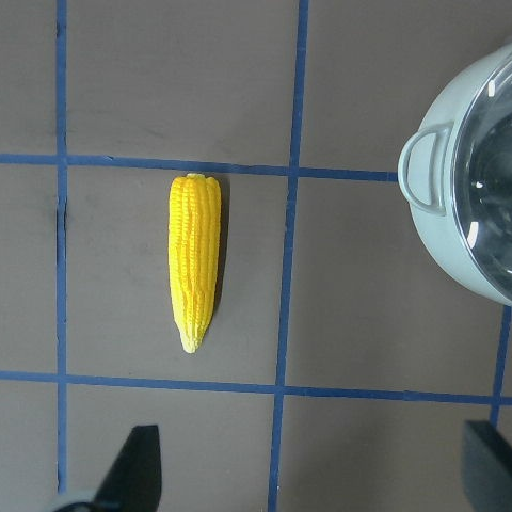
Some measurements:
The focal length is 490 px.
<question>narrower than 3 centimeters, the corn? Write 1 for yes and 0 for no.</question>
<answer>0</answer>
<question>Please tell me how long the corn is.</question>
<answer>Estimated 18.2 centimeters.</answer>
